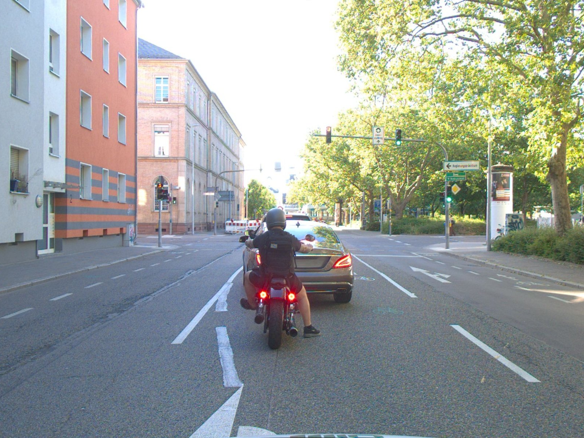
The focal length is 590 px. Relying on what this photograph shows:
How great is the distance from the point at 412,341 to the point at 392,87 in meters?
17.7

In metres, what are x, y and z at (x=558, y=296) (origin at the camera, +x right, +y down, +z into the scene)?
(5.50, 1.52, 12.01)

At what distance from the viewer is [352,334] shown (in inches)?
304

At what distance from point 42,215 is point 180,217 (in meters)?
28.5

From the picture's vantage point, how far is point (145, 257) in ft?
78.4

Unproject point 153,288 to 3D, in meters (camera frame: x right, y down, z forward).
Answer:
(-3.10, 1.48, 13.25)

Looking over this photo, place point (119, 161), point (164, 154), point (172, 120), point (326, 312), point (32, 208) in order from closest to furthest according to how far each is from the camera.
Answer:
1. point (326, 312)
2. point (32, 208)
3. point (119, 161)
4. point (172, 120)
5. point (164, 154)

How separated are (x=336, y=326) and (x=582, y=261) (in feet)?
42.7

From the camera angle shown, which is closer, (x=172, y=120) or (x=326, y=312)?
(x=326, y=312)

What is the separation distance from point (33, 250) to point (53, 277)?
504cm

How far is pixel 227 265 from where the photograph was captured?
62.3 feet

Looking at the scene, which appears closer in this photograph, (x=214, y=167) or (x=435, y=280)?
(x=435, y=280)

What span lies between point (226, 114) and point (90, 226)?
49.3 m

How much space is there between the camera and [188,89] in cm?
4948

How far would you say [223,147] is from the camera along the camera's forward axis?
234 ft

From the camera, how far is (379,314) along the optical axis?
30.6 feet

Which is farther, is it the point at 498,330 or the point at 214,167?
the point at 214,167

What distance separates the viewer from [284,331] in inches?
265

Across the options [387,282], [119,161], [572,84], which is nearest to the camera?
[387,282]

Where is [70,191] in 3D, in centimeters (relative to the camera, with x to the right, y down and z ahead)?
(-829, -100, 2229)

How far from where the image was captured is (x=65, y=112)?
2190cm

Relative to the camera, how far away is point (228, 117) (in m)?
74.3

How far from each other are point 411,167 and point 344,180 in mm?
16038
